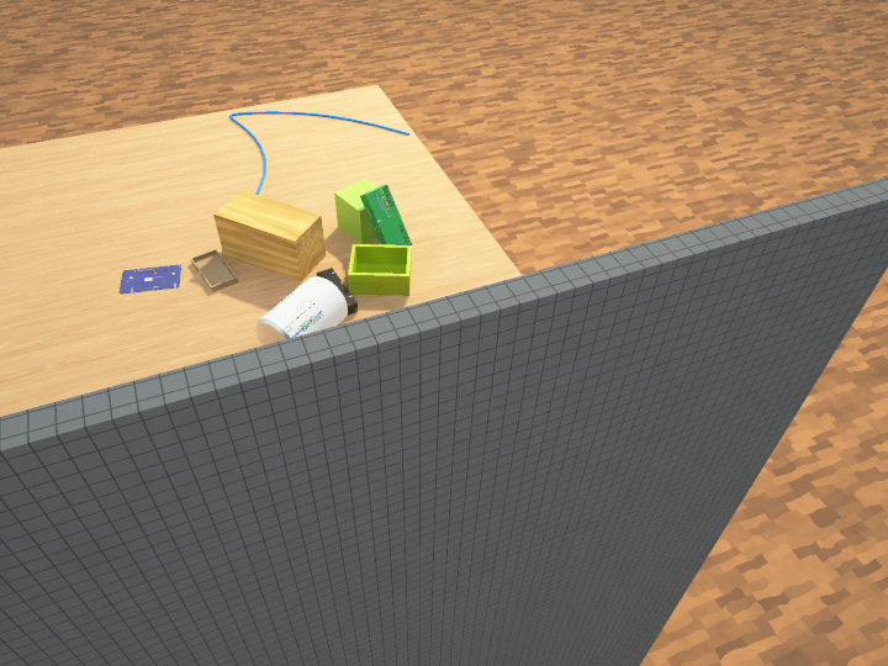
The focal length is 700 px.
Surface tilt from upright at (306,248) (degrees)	0°
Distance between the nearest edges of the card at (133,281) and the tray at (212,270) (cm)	1.6 cm
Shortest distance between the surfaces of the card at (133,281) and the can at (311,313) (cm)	19.1 cm
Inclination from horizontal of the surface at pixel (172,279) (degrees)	0°
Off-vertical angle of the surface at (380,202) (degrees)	35°
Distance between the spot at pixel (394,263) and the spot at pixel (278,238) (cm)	18.0 cm
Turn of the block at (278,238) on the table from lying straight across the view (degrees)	25°
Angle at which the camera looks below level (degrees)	46°
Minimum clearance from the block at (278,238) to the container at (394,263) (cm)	5.0 cm
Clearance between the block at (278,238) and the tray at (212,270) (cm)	0.7 cm
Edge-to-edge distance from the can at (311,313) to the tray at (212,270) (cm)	12.6 cm
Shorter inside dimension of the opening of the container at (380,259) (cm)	6.1 cm
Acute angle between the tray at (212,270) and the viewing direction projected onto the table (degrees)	37°
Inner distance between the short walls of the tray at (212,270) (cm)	7.7 cm
